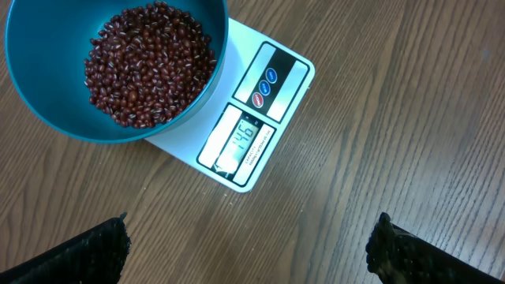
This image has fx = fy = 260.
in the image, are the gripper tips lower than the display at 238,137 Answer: yes
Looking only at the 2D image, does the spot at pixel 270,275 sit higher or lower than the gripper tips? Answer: lower
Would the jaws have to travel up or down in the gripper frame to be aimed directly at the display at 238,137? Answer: down
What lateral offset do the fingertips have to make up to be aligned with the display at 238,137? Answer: left: 0.6 inches
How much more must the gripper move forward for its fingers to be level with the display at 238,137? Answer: 6.3 inches
